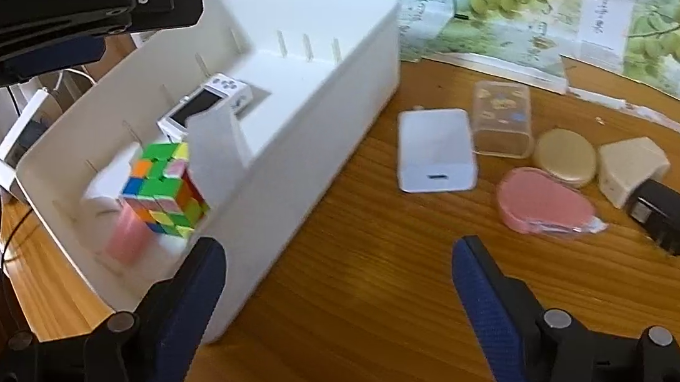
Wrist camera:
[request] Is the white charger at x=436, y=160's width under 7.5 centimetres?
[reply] yes
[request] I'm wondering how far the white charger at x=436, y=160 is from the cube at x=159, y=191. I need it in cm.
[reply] 19.5 centimetres or so.
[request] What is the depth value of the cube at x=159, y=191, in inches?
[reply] Close to 9.9 inches.
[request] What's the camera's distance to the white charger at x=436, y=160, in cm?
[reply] That's 25.9 centimetres.
